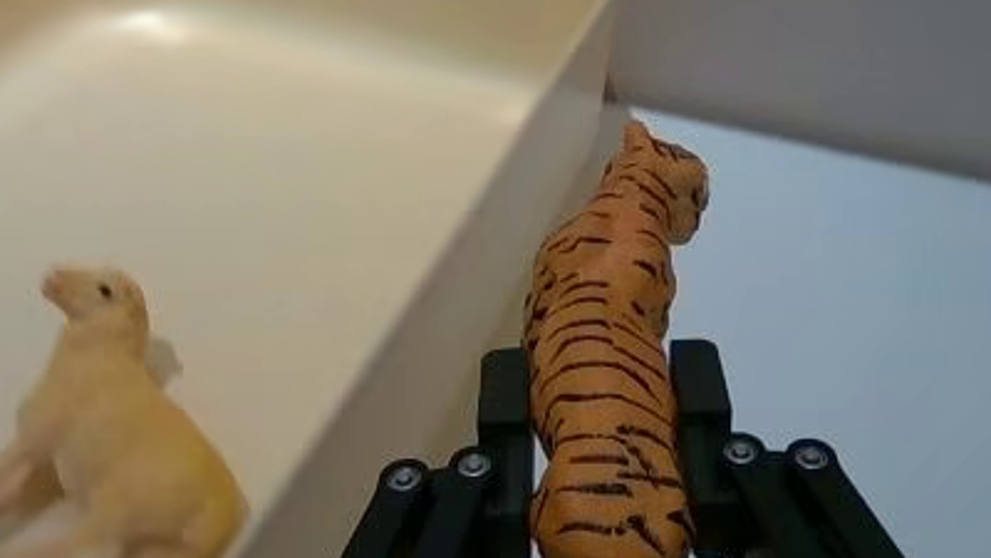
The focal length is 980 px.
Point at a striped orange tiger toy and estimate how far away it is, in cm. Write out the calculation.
Position in the image: (605, 321)
Opposite edges: (523, 347), (667, 354)
Span in the image = sqrt((667 - 523)**2 + (354 - 347)**2) = 144 px
Physical span ~ 2.3 cm
Distance = focal length * physical span / span in the image = 980 * 2.3 / 144 = 15.7 cm
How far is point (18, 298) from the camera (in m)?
0.298
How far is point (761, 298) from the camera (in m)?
0.312
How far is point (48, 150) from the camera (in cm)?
34.9
